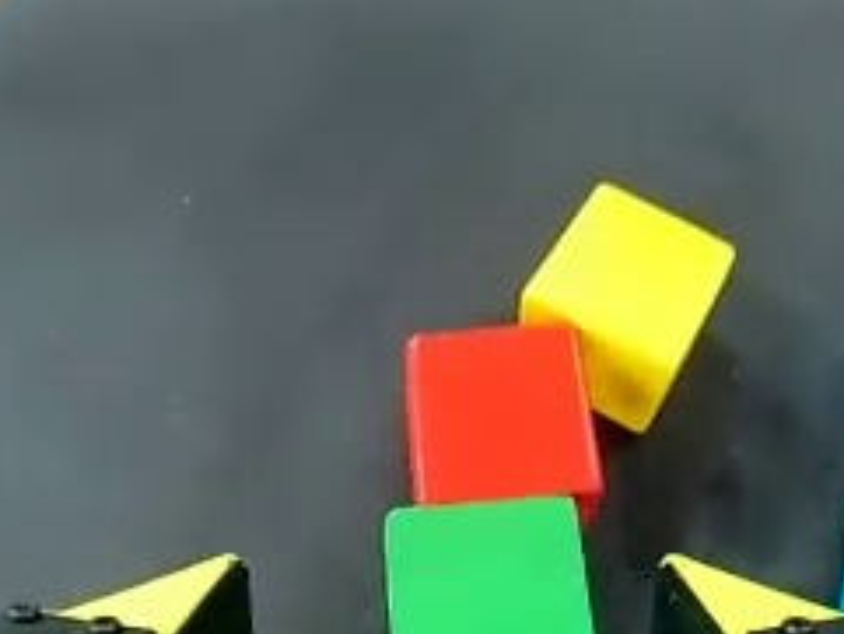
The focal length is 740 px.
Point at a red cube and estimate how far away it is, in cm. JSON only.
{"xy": [502, 415], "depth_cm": 11.9}
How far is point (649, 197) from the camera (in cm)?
18.0
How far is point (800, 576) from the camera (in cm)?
13.1
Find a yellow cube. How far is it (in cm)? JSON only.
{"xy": [628, 299], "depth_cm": 12.9}
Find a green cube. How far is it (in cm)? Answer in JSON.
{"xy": [488, 593], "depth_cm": 10.4}
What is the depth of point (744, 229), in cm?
17.4
